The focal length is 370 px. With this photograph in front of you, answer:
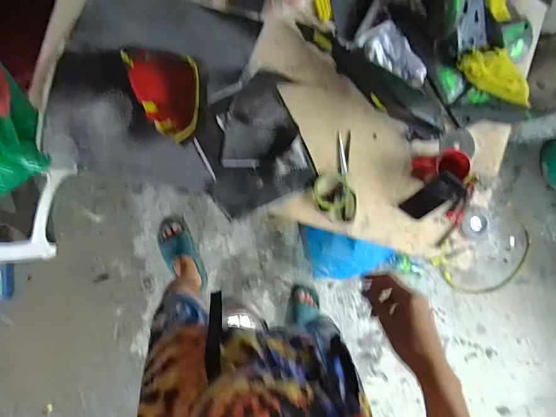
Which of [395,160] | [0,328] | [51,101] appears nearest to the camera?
[51,101]

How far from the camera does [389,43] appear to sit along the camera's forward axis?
3.068 feet

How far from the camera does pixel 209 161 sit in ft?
3.01

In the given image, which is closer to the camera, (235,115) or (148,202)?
(235,115)

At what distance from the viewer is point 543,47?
1328 mm

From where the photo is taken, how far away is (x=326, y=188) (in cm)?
95.8

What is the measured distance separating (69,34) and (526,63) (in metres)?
1.17

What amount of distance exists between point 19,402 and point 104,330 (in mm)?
345

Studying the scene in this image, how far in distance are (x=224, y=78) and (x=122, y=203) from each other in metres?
0.63

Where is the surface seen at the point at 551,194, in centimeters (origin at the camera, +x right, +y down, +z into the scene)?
(103.8, -5.4, 139.6)

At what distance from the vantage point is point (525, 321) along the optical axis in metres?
1.41

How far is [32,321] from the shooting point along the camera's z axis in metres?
1.23

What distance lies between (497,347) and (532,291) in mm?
253

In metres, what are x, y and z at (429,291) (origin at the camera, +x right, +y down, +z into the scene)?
(0.571, 0.315, 1.391)

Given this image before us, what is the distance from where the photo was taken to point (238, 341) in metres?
0.60

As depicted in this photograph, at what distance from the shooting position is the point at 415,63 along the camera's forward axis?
0.94m

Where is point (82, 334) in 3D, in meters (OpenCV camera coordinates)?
(-0.675, 0.434, 1.268)

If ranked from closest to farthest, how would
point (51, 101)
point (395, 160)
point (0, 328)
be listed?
point (51, 101), point (395, 160), point (0, 328)

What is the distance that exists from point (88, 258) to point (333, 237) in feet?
2.75

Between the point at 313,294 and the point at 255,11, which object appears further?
the point at 313,294

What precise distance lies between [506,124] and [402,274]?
0.60 metres

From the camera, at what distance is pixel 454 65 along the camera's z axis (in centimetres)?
94.0

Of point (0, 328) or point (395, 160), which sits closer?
point (395, 160)
